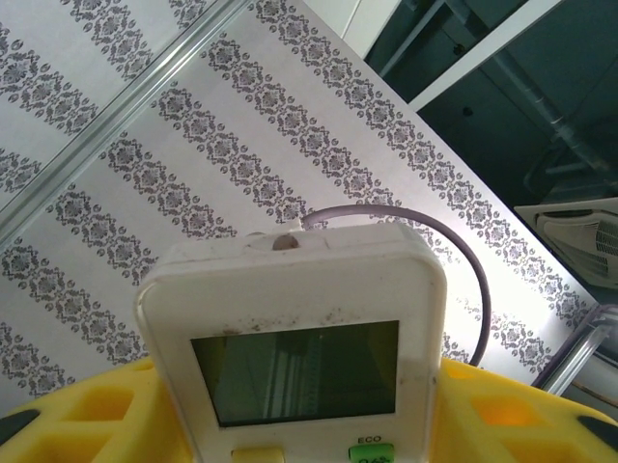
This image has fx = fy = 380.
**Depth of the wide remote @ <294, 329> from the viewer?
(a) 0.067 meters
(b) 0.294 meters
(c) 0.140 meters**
(a) 0.067 meters

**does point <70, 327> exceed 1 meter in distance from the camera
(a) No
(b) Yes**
(a) No

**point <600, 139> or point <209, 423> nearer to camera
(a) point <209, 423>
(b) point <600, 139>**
(a) point <209, 423>

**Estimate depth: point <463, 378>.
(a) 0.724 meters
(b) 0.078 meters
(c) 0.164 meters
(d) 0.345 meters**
(b) 0.078 meters

